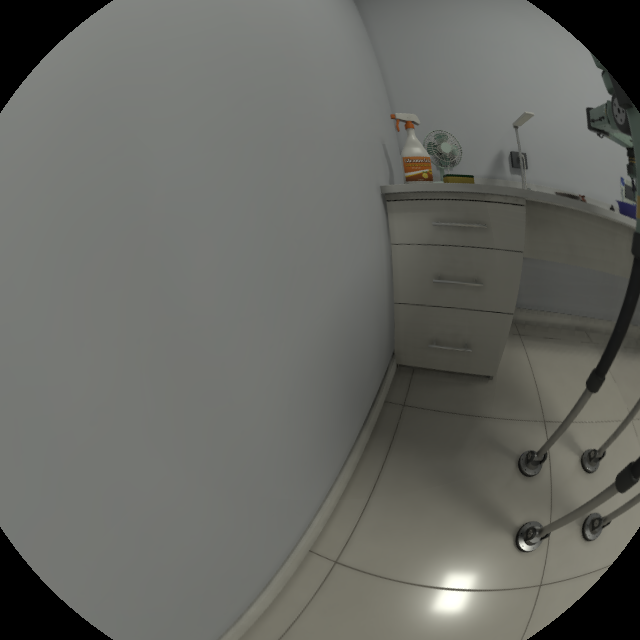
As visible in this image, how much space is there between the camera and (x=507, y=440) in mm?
522

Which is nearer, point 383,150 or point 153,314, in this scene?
point 153,314

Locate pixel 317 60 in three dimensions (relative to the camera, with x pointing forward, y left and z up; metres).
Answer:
(0.245, 0.005, 0.520)

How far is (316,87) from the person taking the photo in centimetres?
26.2

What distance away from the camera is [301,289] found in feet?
0.99

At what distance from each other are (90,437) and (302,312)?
27.7cm

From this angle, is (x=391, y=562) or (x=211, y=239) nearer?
(x=211, y=239)

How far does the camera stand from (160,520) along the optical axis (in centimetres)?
11.9

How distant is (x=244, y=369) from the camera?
225 millimetres

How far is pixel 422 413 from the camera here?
741mm

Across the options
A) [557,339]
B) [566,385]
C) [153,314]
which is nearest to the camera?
[153,314]

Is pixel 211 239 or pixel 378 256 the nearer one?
pixel 211 239

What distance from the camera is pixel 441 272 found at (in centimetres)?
67.4

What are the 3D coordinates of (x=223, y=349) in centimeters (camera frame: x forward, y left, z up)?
(19.9, 9.0, -2.7)

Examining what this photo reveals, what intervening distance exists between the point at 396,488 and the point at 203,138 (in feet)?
2.71

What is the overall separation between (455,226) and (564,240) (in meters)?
0.90

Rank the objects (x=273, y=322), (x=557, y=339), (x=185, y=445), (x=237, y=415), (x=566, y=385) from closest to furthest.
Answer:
(x=185, y=445)
(x=237, y=415)
(x=273, y=322)
(x=566, y=385)
(x=557, y=339)

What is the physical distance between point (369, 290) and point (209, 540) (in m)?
0.59

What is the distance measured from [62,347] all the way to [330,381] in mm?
391

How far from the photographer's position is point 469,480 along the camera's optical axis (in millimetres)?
465

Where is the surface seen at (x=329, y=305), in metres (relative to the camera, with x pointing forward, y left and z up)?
(0.378, -0.016, 0.024)

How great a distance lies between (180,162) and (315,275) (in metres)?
0.23

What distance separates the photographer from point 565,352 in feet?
2.34
